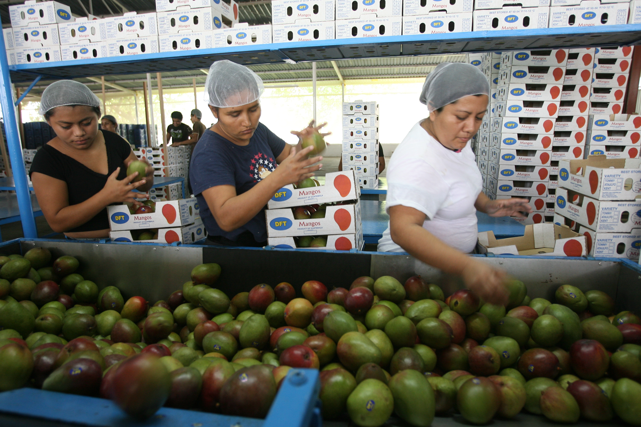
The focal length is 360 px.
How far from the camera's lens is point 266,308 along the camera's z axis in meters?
1.60

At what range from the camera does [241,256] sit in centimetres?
184

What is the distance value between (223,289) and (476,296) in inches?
47.6

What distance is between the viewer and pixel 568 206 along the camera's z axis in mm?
2543

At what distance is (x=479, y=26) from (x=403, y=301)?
2606mm

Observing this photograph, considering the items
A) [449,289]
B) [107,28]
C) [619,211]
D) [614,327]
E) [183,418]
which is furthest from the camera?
[107,28]

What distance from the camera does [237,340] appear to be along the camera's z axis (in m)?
1.40

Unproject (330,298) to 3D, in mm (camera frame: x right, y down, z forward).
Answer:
(45, 370, 1567)

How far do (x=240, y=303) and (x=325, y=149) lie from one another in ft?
3.41

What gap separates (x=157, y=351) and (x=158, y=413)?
550mm

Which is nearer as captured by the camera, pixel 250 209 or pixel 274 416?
pixel 274 416

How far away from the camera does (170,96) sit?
21953mm

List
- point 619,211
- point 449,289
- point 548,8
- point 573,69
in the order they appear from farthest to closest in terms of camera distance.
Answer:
point 573,69, point 548,8, point 619,211, point 449,289

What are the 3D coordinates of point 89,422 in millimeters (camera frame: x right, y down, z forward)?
(-404, 367, 629)

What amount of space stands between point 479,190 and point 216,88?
4.75 ft

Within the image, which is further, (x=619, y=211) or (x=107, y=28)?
(x=107, y=28)

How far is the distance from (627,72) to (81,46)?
21.5ft

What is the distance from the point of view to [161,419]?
0.71 m

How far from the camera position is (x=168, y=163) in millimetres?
8336

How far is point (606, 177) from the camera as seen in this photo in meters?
2.12

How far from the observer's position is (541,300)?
1531mm

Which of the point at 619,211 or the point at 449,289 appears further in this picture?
the point at 619,211

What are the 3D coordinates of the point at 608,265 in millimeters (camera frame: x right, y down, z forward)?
(1281, 230, 1598)
